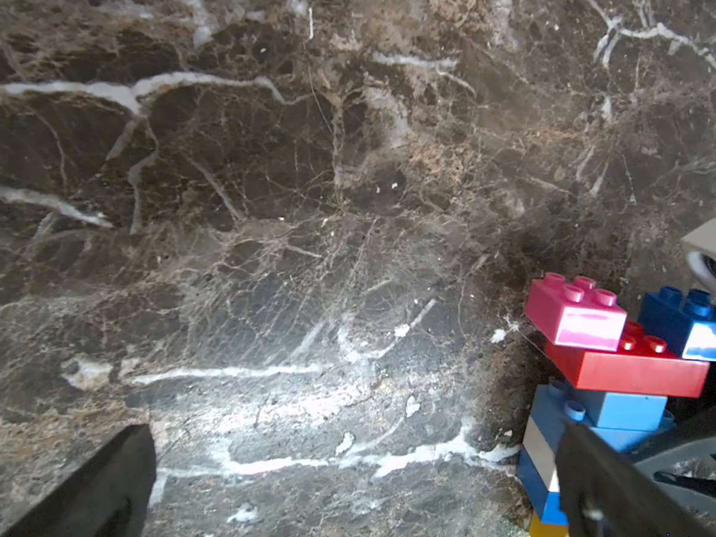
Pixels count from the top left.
Question: The long red bar sideways from the fingers: how far? In inches, please. Round it. Spell it out.
Answer: Right: five inches.

Question: Find the depth of the pink square brick. In inches, please. Round it. Spell it out.
Answer: Seven inches.

Question: How much further along its pointing direction must the tool tip go to reach the level of the long red bar? In inches, please. Round it. Spell it out.
Answer: Three inches.

Question: How far must I translate sideways so my jaws align with the pink square brick? In inches, please. Round it. Spell it out.
Answer: Right: four inches.

